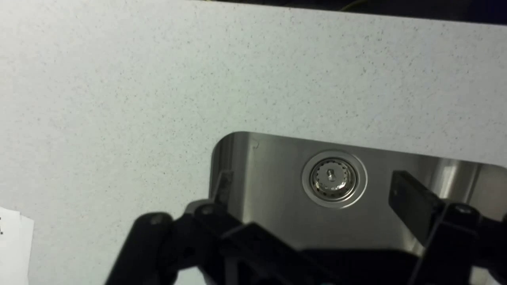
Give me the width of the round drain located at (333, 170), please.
Best guess: 11.7 cm.
